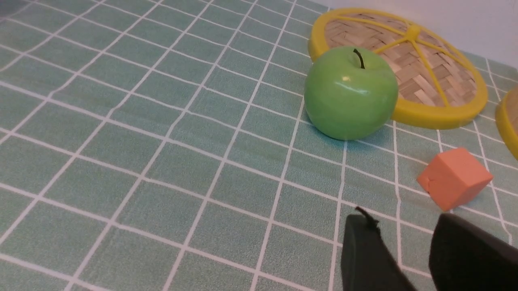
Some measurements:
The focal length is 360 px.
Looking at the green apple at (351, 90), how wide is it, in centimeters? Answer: ~7.8 centimeters.
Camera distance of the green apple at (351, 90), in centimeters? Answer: ~29.4 centimeters.
